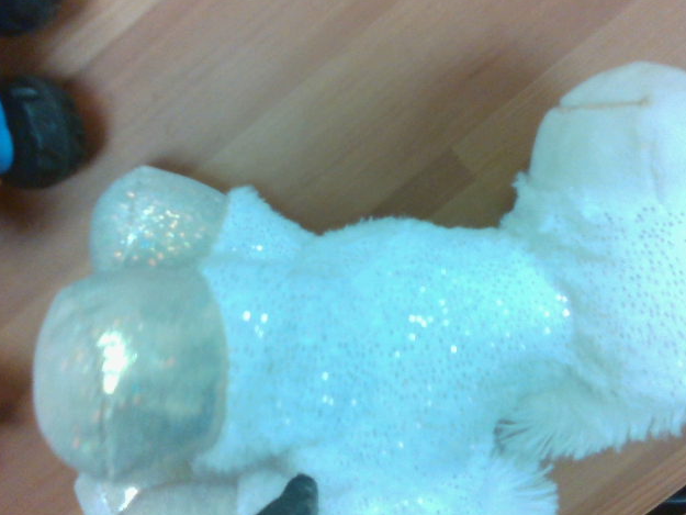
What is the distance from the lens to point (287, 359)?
7.72 inches

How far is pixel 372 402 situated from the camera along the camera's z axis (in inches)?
7.79

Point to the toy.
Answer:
(397, 346)

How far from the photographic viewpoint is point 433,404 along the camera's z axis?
19.7cm

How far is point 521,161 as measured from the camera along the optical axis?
0.262m
